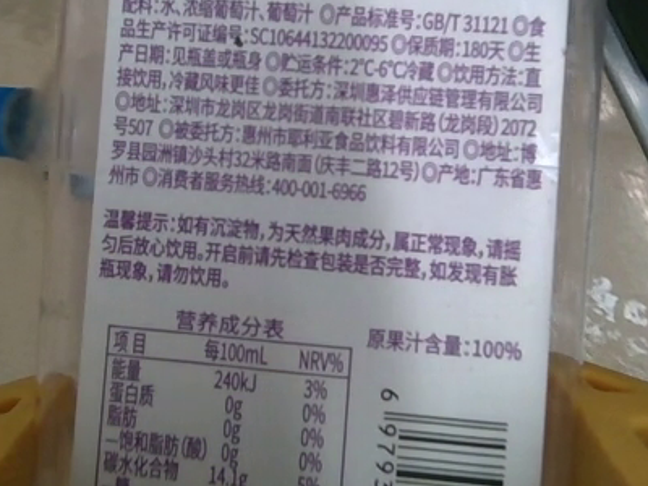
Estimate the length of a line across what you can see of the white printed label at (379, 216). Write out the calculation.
Real size ≈ 5.2 cm
Edges: (95, 200), (553, 226)
Size in pixels = sqrt((553 - 95)^2 + (226 - 200)^2) = 459 px
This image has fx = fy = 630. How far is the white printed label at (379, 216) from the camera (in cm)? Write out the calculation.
Distance from the camera = focal length * real size / size in pixels = 630 * 5.2 / 459 = 7.1 cm
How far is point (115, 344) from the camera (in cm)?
7.2
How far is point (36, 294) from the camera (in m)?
0.279
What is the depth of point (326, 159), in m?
0.071
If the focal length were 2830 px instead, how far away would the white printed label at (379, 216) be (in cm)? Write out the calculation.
Distance from the camera = focal length * real size / size in pixels = 2830 * 5.2 / 459 = 32.1 cm
